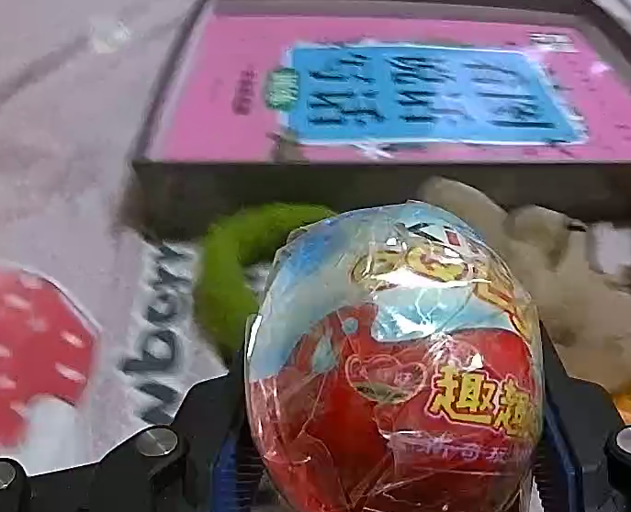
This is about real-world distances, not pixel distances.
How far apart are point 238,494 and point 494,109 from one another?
0.926 feet

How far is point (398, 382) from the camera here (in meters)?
0.077

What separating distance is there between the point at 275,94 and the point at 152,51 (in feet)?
0.343

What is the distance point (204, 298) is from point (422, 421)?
139mm

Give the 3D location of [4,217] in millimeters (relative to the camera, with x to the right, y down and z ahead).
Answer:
(-155, -14, 251)

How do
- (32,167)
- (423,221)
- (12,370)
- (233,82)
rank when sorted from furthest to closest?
(233,82), (32,167), (12,370), (423,221)

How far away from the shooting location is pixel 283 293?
3.75 inches

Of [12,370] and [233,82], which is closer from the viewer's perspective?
[12,370]

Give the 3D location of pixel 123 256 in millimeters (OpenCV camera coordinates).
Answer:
(-83, 2, 236)

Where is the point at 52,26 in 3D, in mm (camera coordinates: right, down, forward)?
(-204, -163, 370)

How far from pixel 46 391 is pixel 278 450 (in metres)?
0.136

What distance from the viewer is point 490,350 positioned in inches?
3.18

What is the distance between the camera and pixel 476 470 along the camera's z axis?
75 millimetres

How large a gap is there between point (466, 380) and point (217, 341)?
0.140m

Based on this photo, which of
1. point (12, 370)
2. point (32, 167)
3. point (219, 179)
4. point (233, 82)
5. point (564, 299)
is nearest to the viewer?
point (564, 299)

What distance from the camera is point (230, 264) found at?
0.206m

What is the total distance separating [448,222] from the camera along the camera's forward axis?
97 millimetres

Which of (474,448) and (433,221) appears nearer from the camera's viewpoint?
(474,448)

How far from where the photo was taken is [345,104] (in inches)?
12.20

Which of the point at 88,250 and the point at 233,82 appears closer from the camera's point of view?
the point at 88,250

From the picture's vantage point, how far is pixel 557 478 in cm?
7.5

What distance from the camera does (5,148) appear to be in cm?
28.4

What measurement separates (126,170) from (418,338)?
0.231 metres
